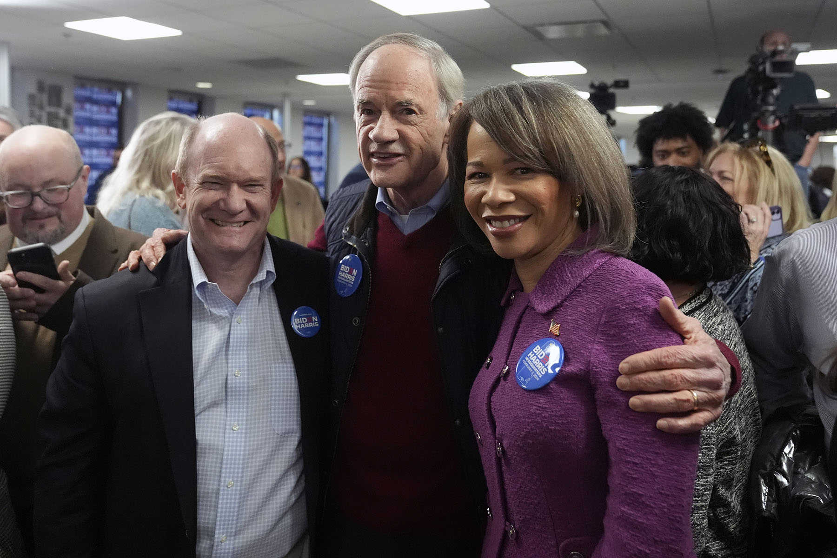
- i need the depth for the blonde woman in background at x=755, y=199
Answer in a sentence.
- The distance between the lens and the blonde woman in background at x=755, y=199 is 3.07 m.
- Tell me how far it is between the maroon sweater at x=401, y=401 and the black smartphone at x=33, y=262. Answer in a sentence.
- The distance of the maroon sweater at x=401, y=401 from the black smartphone at x=33, y=262 is about 0.87 m.
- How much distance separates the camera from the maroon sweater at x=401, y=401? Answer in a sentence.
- In camera coordinates, the maroon sweater at x=401, y=401 has a depth of 2.15 m.
